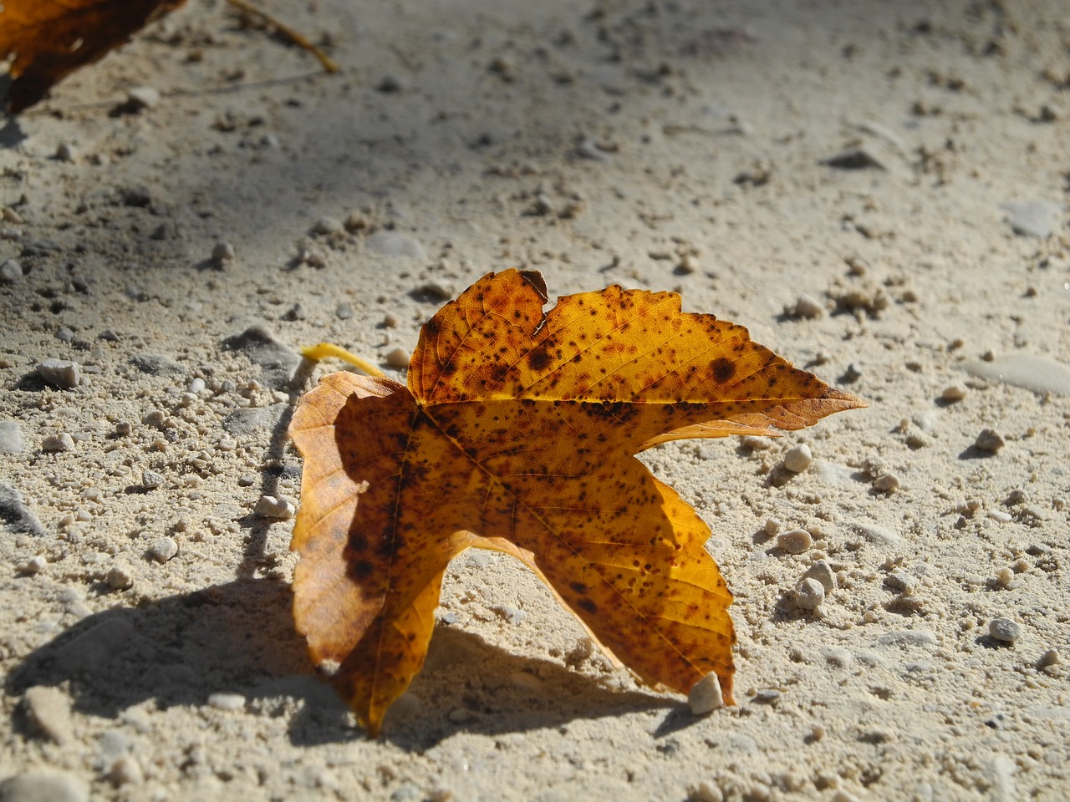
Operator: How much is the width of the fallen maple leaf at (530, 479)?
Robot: Around 71 mm across.
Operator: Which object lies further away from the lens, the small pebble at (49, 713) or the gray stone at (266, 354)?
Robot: the gray stone
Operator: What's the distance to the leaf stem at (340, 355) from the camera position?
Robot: The camera is 232 mm from the leaf stem at (340, 355).
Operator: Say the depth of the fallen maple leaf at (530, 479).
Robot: Its depth is about 204 mm.
